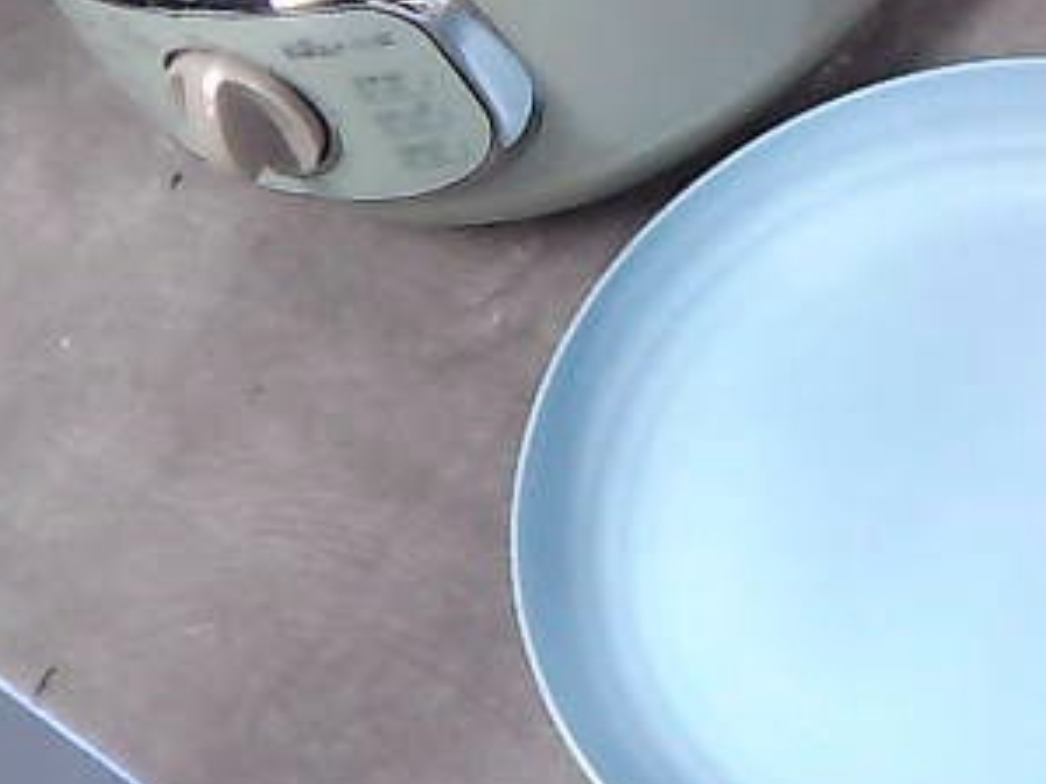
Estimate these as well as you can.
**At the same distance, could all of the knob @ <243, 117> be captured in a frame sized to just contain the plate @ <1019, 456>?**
yes

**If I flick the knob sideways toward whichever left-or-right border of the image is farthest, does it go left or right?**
right

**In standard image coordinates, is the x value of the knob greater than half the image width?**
no

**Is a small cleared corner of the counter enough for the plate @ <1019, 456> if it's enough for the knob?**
no

